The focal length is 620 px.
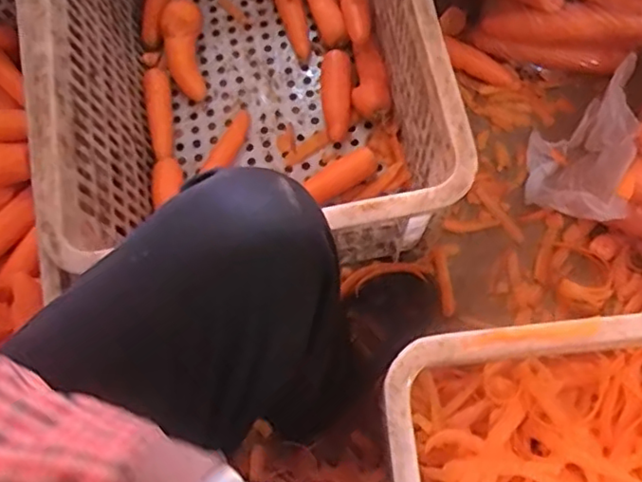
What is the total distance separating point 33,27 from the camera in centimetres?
54.8

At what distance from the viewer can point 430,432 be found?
23.54 inches

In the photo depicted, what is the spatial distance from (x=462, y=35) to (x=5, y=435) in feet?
2.329

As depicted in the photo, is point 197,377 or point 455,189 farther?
point 455,189

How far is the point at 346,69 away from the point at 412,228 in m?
0.249

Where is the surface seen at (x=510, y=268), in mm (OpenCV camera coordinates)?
(231, 31, 751)

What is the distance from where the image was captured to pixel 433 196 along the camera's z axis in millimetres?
495

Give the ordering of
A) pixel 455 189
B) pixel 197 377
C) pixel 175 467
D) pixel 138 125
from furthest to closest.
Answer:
pixel 138 125
pixel 455 189
pixel 197 377
pixel 175 467

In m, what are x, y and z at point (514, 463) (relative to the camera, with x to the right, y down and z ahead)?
(0.185, 0.208, 0.609)

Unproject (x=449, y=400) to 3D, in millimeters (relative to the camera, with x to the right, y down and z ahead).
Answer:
(130, 158, 641)

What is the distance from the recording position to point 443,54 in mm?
517

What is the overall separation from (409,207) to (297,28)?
1.305ft

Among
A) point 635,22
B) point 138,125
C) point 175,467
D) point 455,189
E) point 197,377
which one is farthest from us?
point 138,125

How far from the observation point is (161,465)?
0.932 ft

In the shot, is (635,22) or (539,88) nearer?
(635,22)

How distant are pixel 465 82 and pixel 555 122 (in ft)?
0.421

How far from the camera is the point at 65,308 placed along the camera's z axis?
384 millimetres

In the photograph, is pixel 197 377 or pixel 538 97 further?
pixel 538 97

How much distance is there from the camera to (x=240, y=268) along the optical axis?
1.173 ft

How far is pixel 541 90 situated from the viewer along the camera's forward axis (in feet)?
2.584

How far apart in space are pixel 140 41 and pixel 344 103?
0.284 m

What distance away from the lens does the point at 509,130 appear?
0.786 metres

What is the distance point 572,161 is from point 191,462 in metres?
0.636
